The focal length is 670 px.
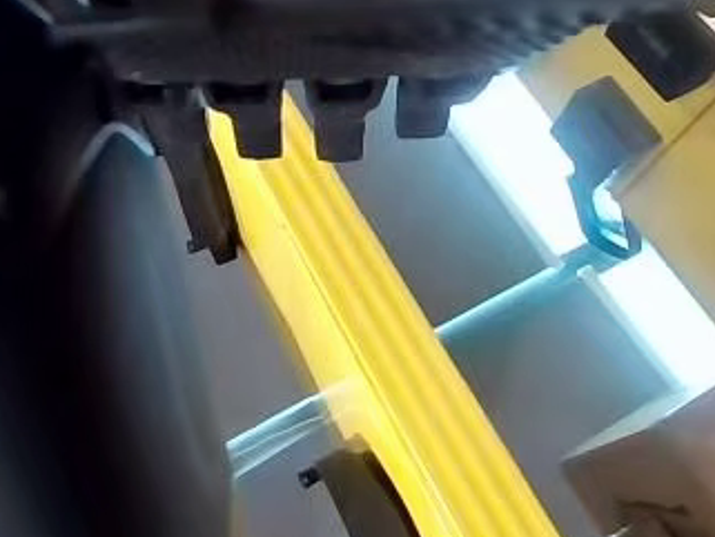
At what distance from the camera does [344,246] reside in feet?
1.333

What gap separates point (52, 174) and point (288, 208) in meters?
0.356

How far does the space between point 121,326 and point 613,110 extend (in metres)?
0.957

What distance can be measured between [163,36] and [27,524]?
1.84 inches

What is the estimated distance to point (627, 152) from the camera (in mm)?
950

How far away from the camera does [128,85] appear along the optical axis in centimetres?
7.8

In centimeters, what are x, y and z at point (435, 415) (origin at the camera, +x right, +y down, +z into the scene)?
(4.1, 8.1, 38.8)

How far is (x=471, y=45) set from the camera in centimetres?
6.9

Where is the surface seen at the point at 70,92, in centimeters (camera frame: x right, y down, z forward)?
(-2.6, -1.6, 5.8)

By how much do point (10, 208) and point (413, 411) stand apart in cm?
35.2

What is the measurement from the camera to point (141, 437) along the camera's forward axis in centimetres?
6.4

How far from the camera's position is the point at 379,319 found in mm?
398

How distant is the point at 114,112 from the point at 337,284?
0.337m

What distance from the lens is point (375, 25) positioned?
0.063 m

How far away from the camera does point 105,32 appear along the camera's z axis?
2.29 inches

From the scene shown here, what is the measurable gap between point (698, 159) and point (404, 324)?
0.617 m

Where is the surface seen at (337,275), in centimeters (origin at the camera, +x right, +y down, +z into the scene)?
(-1.2, 0.4, 40.2)

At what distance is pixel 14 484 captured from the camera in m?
0.055
